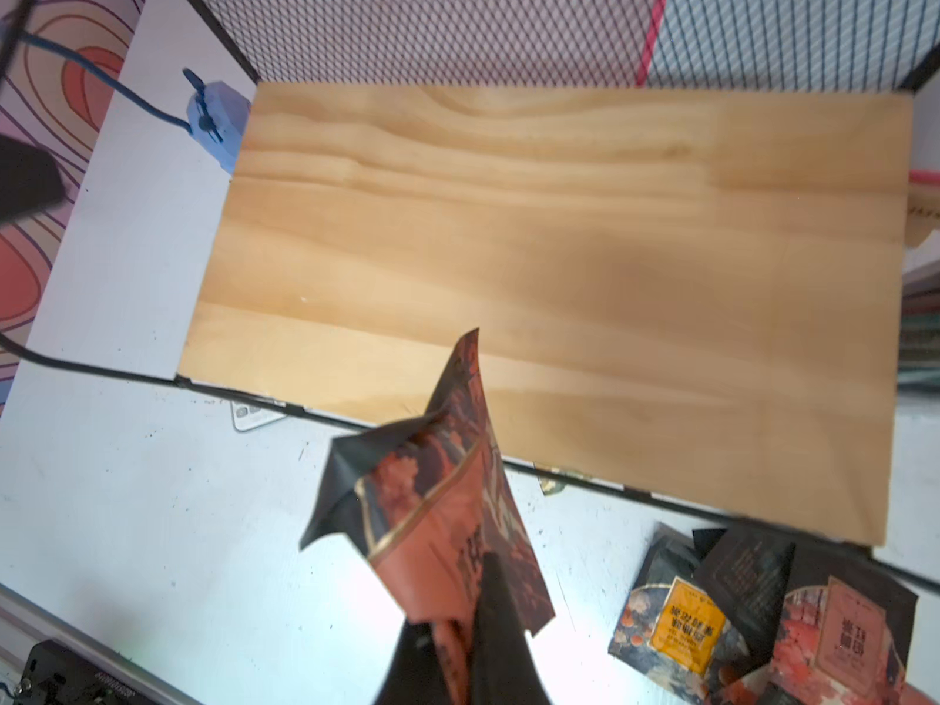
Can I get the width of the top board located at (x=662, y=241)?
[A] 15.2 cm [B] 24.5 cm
A
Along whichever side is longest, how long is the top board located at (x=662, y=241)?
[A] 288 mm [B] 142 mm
A
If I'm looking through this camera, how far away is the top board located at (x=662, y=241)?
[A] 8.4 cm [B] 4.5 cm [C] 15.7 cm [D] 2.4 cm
C
